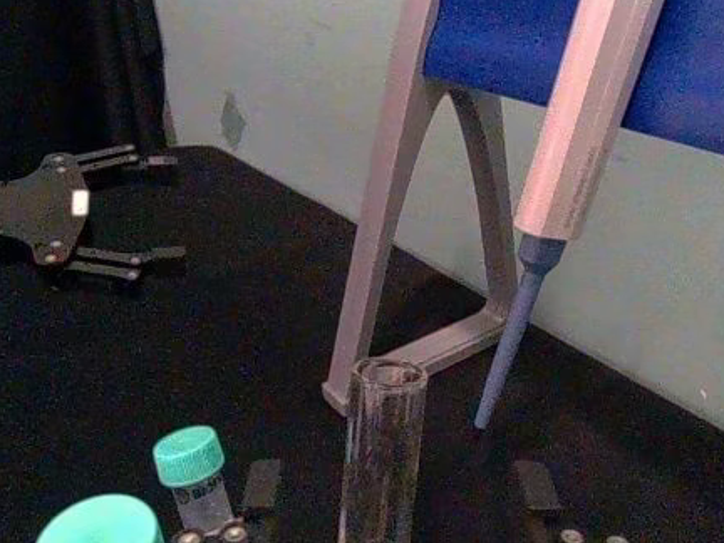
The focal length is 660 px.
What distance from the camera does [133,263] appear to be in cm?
35.2

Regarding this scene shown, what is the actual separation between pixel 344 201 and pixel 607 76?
0.459m

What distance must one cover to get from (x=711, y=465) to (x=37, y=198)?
16.12 inches

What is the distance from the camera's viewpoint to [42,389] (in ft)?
1.447

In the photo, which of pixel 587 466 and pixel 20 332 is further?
pixel 20 332

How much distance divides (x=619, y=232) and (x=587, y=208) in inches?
7.05

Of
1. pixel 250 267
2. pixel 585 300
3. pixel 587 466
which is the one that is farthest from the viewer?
pixel 250 267

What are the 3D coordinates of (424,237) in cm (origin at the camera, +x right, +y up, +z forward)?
(5.6, 3.1, 58.7)

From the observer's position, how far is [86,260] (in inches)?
13.95

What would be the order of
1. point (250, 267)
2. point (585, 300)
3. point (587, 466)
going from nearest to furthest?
1. point (587, 466)
2. point (585, 300)
3. point (250, 267)

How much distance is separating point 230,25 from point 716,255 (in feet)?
1.952

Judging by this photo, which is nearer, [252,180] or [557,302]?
[557,302]

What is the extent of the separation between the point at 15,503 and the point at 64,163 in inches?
7.64

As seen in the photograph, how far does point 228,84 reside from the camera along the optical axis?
2.657 ft

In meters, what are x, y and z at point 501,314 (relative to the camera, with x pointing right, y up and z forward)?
(0.101, -0.031, 0.478)

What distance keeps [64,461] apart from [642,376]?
0.368 metres

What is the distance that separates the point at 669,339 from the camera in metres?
0.414

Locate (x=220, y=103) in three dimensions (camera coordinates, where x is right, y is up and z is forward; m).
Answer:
(-0.181, 0.216, 0.849)

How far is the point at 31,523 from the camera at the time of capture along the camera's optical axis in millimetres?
342

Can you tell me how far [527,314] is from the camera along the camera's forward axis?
0.280m

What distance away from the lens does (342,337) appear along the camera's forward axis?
408 mm

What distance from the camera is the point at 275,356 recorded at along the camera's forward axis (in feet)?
1.545

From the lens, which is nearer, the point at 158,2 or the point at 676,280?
the point at 676,280
